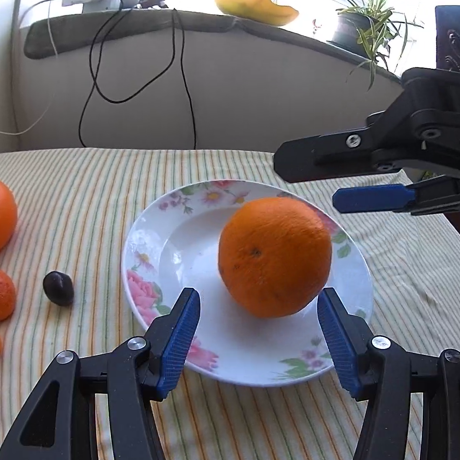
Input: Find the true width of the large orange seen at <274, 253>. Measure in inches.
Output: 2.5 in
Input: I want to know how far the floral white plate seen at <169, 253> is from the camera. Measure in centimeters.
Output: 17.9 cm
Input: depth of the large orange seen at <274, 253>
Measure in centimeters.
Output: 13.0 cm
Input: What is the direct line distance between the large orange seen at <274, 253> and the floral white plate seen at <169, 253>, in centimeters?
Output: 8.8 cm
